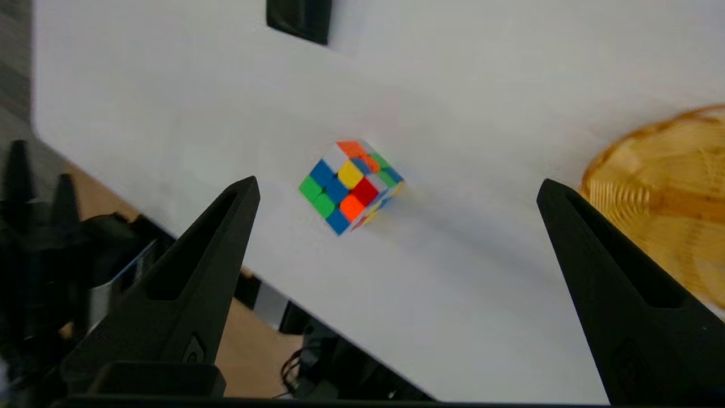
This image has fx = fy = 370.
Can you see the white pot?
No.
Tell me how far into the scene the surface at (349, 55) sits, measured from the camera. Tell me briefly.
36.3 centimetres.
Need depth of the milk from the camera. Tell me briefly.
I don't see the milk anywhere in the frame.
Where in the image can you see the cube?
(351, 186)
